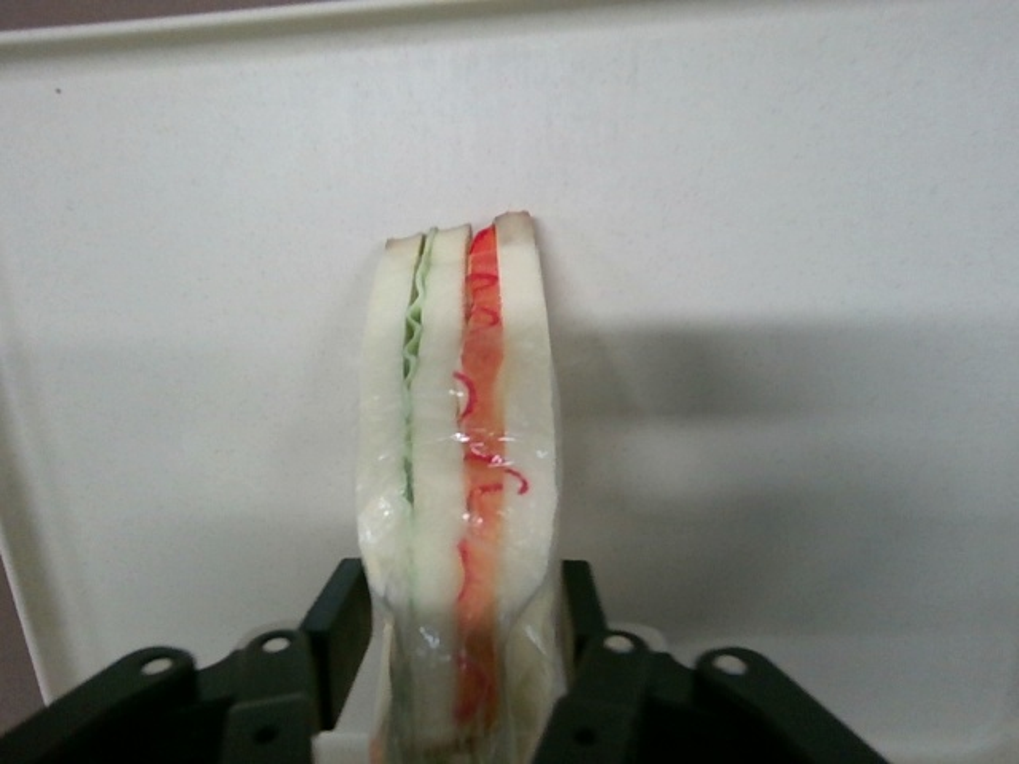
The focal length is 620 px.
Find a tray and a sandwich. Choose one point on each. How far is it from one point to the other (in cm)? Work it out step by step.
Tray: pixel (796, 237), depth ≈ 18.7 cm
Sandwich: pixel (460, 462), depth ≈ 14.5 cm
Gap in the image plane ≈ 11.7 cm
Depth gap = 18.7 - 14.5 = 4.2 cm
Straight-line distance = sqrt(gap in the image plane^2 + depth gap^2) = sqrt(11.7^2 + 4.2^2) = 12.4 cm
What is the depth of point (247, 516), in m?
0.225
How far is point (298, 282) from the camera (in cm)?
20.2
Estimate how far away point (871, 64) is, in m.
0.174
